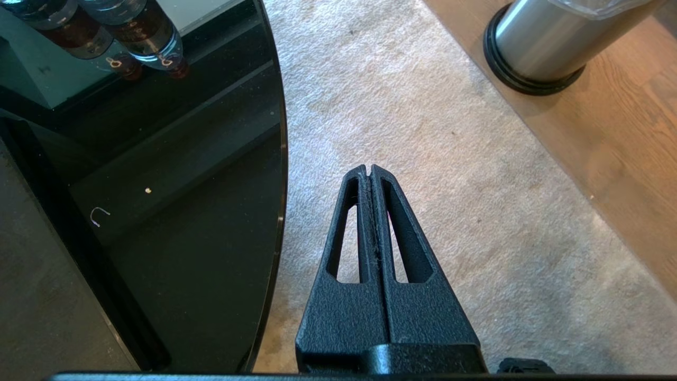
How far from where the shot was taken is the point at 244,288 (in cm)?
24.1

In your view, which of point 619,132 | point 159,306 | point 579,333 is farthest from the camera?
point 619,132

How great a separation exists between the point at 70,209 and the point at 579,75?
946 mm

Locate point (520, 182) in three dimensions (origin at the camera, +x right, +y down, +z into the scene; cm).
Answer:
(37.8, -3.0, 71.5)

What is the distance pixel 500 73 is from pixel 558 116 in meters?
0.157

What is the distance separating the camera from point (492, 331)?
66.0cm

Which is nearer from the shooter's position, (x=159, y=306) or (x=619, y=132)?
(x=159, y=306)

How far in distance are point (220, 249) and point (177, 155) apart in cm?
7.9

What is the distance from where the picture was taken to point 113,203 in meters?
0.256

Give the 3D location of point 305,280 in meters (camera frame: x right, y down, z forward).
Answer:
(-0.064, 0.161, 0.670)

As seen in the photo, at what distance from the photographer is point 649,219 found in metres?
0.712

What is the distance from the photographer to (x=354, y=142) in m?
0.723

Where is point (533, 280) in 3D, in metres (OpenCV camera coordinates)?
(0.385, 0.164, 0.679)

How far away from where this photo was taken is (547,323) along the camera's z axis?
2.180ft

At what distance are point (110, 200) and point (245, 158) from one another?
4.19 inches

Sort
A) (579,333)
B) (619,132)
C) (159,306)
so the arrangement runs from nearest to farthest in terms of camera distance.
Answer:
(159,306) < (579,333) < (619,132)

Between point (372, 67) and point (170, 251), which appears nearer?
point (170, 251)

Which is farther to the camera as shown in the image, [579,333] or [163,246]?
[579,333]

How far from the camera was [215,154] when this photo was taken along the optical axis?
0.259 m

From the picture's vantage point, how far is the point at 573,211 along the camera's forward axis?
2.314ft

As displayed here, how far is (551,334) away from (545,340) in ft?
0.056

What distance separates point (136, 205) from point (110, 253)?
3.8cm

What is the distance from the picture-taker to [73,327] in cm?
23.6
